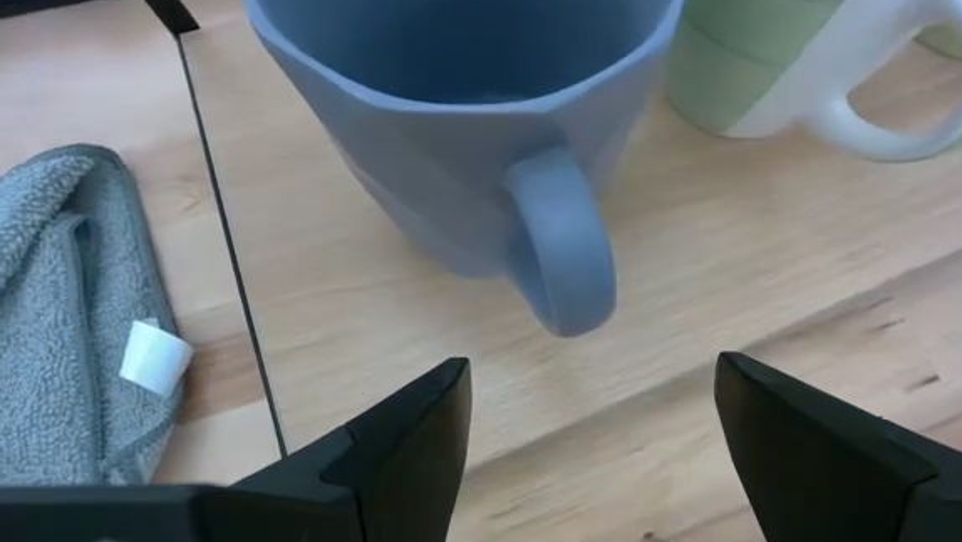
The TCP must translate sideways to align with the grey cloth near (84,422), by 173 mm left.
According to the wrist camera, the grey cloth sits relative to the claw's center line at 56 mm down.
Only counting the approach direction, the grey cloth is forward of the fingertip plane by 66 mm.
